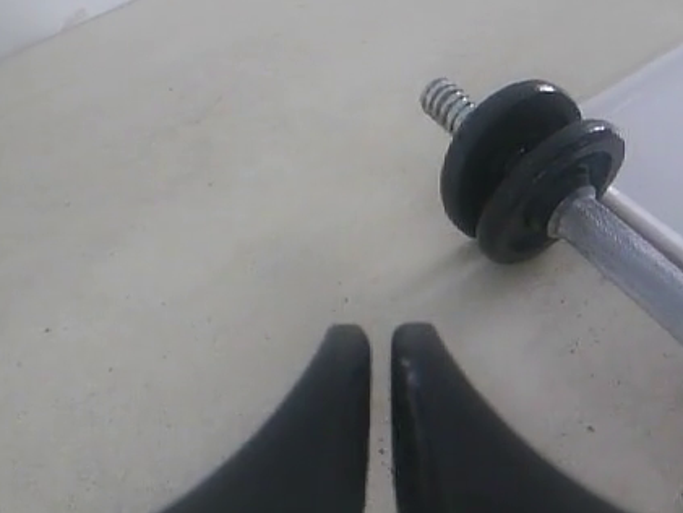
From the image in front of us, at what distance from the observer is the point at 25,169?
516 millimetres

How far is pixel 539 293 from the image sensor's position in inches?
16.33

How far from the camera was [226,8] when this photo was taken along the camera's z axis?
607mm

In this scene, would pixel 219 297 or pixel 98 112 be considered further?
pixel 98 112

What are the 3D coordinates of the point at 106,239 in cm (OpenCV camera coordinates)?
(-13.5, -1.0, 46.9)

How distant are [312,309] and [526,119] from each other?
0.479 ft

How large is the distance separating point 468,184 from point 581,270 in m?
0.09

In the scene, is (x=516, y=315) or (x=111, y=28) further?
(x=111, y=28)

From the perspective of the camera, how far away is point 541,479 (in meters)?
0.08

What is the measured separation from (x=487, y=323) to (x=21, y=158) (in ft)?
1.04

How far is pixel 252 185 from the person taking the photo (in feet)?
1.59

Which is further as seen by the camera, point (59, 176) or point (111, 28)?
point (111, 28)

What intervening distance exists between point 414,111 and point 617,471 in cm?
25.3

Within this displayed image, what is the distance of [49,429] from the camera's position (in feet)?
1.29

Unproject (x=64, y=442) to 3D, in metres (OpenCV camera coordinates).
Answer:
(-0.128, 0.085, 0.388)

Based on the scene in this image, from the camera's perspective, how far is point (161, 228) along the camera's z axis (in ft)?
1.54

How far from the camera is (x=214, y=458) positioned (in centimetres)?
37.6

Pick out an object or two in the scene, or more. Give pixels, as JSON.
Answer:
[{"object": "bar", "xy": [672, 291]}]
